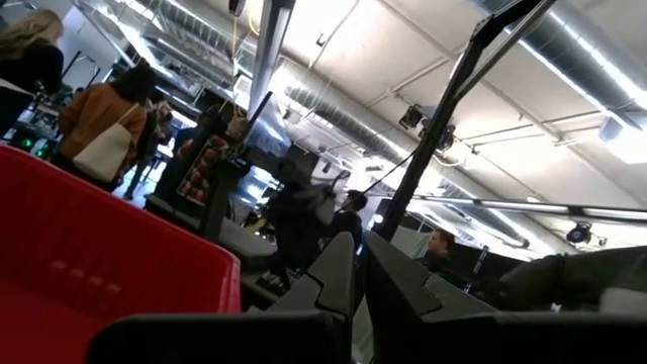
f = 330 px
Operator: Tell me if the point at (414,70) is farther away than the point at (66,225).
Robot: yes
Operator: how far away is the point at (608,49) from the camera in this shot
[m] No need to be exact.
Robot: 2.0 meters
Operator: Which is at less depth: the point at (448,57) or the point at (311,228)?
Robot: the point at (311,228)
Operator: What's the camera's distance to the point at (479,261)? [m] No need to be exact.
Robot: 3.3 meters
